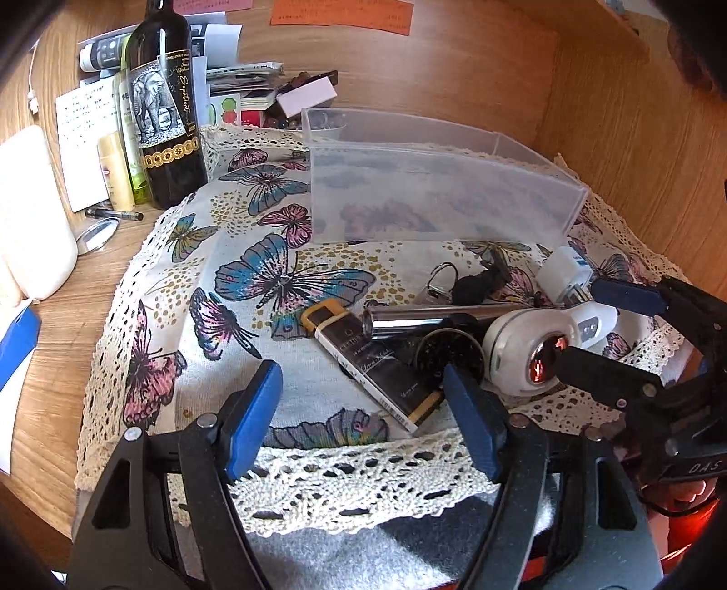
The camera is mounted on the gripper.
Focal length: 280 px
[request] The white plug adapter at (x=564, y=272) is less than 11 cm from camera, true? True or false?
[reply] false
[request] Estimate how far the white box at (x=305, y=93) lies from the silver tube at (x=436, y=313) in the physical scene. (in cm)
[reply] 31.9 cm
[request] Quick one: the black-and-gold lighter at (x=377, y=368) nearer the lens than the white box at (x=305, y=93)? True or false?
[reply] true
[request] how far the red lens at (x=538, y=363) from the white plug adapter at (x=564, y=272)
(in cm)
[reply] 10.0 cm
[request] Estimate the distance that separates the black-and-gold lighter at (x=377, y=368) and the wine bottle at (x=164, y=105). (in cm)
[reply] 27.6 cm
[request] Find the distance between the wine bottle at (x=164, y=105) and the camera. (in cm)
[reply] 15.7 cm
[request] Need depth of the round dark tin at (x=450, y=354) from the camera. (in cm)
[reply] 12.0 cm
